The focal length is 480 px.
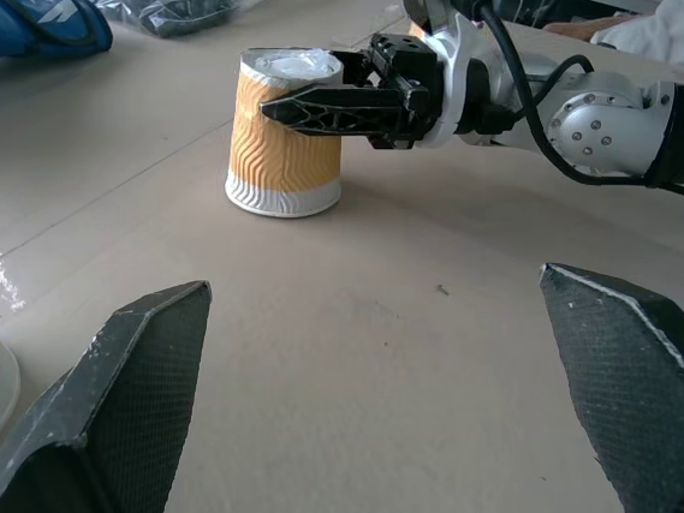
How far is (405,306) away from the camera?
0.249 metres

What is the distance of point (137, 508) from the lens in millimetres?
64

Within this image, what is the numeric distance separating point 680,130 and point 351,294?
0.208m

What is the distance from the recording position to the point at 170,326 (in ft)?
0.257

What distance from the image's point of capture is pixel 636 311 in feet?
0.233

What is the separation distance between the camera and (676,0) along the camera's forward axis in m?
0.934

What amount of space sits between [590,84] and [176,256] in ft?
0.847

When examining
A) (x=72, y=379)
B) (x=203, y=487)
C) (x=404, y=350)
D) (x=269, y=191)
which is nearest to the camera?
(x=72, y=379)

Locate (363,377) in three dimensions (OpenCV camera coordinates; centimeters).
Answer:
(1.0, 5.6, 21.3)

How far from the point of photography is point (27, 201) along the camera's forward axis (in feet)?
0.900

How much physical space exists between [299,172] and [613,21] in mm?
1164

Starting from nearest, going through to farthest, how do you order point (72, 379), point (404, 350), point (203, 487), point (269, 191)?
point (72, 379), point (203, 487), point (404, 350), point (269, 191)

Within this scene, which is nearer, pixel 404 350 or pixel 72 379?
pixel 72 379

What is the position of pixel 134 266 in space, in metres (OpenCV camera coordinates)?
(-0.110, 0.005, 0.247)

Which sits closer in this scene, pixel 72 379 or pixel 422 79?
pixel 72 379

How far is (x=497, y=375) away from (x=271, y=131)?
0.174 m

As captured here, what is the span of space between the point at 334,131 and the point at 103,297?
14.6 centimetres

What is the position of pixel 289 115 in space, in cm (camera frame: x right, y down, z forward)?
(-2.8, -7.4, 24.8)

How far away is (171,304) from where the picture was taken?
0.264 ft

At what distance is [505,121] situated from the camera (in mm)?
275

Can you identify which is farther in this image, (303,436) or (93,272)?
(93,272)

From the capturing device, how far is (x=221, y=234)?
275 mm

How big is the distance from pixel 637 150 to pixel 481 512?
223mm
